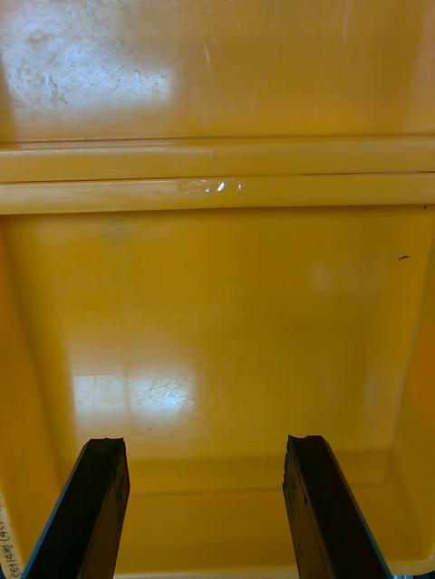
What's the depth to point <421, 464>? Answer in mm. 283 mm
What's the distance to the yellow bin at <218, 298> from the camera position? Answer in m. 0.262 m
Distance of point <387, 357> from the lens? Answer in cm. 28.5 cm
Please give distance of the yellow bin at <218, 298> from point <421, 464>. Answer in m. 0.213 m
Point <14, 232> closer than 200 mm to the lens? No
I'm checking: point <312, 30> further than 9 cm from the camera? Yes
